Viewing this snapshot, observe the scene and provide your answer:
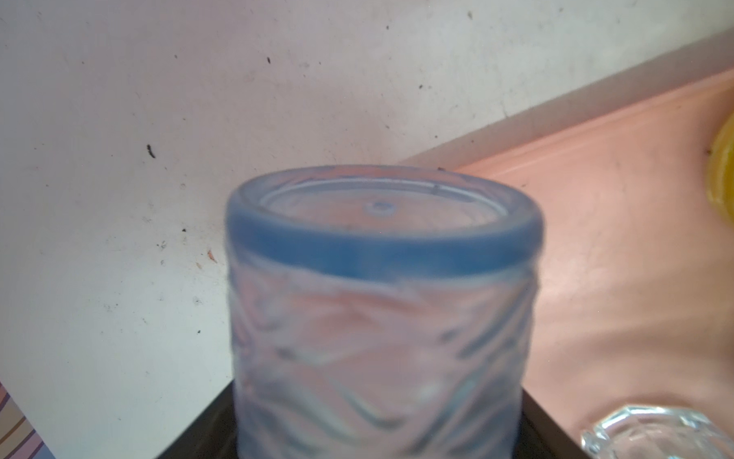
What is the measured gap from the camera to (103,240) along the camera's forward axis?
0.612ft

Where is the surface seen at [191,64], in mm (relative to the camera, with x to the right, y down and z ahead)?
(-88, -78, 137)

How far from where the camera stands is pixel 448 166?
0.392 feet

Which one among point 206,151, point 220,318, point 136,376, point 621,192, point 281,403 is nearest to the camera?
point 281,403

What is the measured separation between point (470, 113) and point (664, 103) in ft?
0.210

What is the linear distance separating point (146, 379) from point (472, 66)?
295 mm

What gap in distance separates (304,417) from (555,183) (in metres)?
0.115

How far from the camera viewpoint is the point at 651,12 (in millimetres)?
90

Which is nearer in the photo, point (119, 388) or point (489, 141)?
point (489, 141)

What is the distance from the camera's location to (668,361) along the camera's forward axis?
11.8 centimetres

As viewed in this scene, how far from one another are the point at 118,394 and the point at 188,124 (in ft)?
0.746

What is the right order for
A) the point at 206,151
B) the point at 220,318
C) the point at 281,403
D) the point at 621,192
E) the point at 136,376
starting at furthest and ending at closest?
1. the point at 136,376
2. the point at 220,318
3. the point at 206,151
4. the point at 621,192
5. the point at 281,403

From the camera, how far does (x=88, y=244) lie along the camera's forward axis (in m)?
0.191

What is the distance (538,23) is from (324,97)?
0.089m

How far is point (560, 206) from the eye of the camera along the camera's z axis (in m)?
0.110

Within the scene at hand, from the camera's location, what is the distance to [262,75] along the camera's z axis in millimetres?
129

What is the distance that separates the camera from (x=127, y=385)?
227 millimetres

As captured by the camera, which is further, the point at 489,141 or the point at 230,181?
the point at 230,181

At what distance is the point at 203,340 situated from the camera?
190 millimetres

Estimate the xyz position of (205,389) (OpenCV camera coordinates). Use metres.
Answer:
(-0.118, 0.109, 0.205)

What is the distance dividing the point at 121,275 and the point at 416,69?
22.6 centimetres

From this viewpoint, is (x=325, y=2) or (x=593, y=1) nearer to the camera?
(x=593, y=1)

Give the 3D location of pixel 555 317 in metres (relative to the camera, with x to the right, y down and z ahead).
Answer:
(0.086, 0.037, 0.124)
